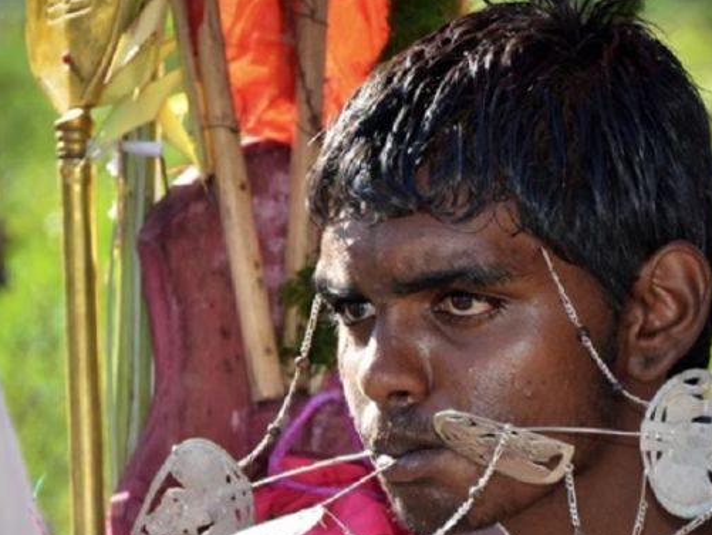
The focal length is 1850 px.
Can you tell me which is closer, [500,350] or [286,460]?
[500,350]

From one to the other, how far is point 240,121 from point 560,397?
2.88ft

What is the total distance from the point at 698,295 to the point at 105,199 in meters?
5.08

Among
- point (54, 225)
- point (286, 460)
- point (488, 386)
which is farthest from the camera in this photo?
point (54, 225)

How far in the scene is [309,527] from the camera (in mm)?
2271

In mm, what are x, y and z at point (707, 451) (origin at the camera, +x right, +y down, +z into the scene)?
(404, 212, 2115)

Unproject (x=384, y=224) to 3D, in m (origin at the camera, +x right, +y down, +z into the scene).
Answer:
(0.03, -0.05, 2.23)

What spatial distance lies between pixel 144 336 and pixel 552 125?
84 cm

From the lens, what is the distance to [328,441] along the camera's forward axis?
8.50 ft

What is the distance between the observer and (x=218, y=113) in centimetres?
270

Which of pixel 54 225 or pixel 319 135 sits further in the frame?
pixel 54 225

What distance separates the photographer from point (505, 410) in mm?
2171

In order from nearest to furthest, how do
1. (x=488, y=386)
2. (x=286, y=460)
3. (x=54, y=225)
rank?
(x=488, y=386) < (x=286, y=460) < (x=54, y=225)

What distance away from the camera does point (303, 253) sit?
268 cm

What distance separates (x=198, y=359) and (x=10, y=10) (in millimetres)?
9887

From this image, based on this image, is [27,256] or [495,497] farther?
[27,256]

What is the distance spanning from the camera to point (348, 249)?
2260 mm

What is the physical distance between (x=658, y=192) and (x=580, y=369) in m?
0.24

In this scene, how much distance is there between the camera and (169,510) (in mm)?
2433

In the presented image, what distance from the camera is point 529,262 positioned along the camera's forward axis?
7.21 ft

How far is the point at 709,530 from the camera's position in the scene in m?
2.32

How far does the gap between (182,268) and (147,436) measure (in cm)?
25

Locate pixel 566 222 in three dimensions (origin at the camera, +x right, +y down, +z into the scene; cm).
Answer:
(25, -5, 220)
